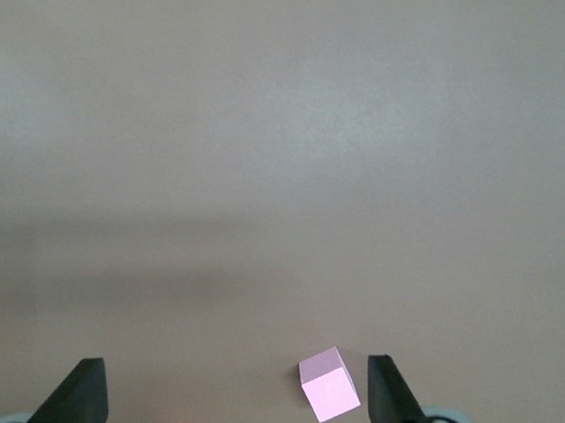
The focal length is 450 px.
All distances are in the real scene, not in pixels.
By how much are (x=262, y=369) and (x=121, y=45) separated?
49.8cm

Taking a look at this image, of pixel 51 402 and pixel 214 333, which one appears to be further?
pixel 214 333

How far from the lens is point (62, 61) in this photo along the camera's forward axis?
59.2cm

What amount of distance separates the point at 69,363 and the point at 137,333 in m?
0.111

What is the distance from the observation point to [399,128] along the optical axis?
24.26 inches

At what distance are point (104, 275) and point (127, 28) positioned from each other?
345 millimetres

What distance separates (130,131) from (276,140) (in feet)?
0.664

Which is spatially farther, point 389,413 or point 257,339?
point 257,339

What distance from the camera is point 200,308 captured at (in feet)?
2.089

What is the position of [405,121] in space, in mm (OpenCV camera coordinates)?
(169, -125, 615)

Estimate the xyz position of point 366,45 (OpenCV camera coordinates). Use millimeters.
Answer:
(114, -226, 602)

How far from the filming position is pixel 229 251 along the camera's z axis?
0.628 m

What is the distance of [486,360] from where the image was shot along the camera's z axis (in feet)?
2.159

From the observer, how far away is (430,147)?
2.036 ft

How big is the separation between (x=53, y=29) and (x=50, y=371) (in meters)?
0.487

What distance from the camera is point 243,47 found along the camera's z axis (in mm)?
598

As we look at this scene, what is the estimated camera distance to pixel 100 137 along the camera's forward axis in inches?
23.82

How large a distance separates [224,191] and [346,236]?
18.2cm

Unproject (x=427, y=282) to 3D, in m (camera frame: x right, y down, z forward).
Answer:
(0.206, 0.101, 0.642)

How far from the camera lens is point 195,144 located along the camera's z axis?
2.002 ft

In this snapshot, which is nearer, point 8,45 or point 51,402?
point 51,402
